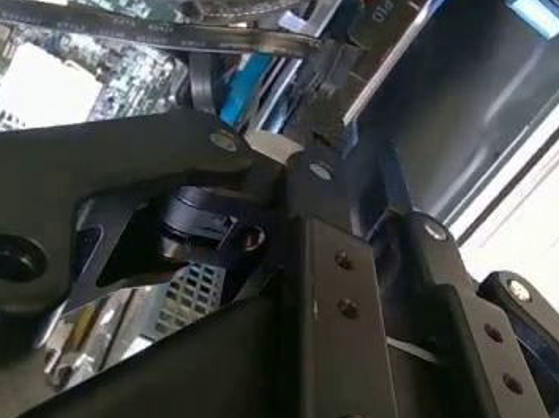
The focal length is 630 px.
Between point column 509, row 136 and point column 45, row 92, the one lying at greater depth is point column 45, row 92.
Of point column 136, row 147 and point column 537, row 256, the camera is farther from point column 537, row 256.
Point column 412, row 343 sits 99 millimetres from the camera.
Point column 536, row 273 sits 409 millimetres from the camera.
The distance between the lens and point column 120, row 55 is 324 millimetres.
